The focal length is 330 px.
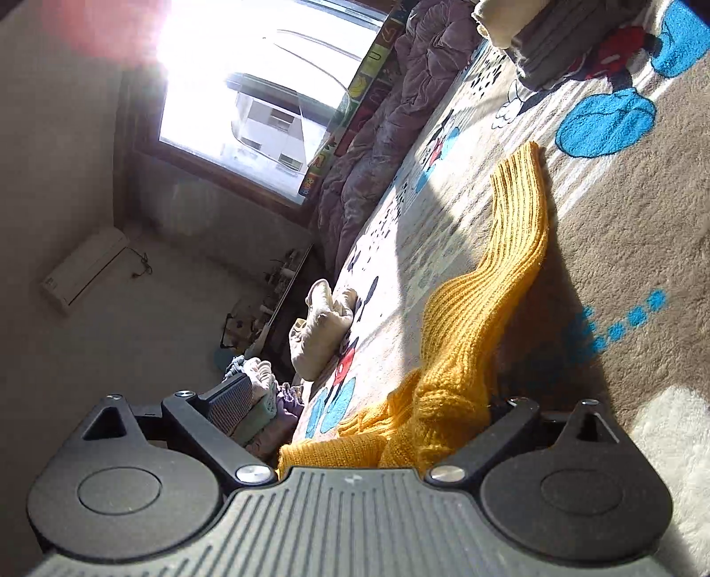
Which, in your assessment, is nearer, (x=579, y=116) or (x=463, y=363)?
(x=463, y=363)

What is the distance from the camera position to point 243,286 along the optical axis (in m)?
2.514

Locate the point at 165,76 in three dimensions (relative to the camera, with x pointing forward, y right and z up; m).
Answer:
(1.600, -1.263, 1.528)

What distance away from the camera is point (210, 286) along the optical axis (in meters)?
2.403

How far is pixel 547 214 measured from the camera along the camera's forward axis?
200 millimetres

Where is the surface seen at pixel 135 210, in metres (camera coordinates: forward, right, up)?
(2.384, -1.894, 0.793)

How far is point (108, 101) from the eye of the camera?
1.457m

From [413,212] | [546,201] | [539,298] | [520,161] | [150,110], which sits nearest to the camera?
[539,298]

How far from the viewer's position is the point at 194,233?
7.926ft

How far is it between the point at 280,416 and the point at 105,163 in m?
2.382

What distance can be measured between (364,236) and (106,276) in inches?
81.87

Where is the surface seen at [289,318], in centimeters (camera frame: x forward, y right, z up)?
(203.0, -38.2, -10.9)

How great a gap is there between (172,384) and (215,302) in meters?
0.720

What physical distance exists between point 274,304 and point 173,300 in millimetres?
781

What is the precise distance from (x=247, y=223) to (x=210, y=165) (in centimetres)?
50.6

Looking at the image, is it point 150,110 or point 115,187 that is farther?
point 115,187

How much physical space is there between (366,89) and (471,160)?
1378 millimetres

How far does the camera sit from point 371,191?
1.485m

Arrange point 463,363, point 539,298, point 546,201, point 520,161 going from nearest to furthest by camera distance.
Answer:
point 463,363 < point 539,298 < point 546,201 < point 520,161

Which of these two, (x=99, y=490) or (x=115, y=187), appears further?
(x=115, y=187)

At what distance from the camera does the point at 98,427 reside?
0.210 feet

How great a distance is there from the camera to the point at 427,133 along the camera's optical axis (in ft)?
3.430

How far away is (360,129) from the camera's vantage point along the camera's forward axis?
162.1 centimetres
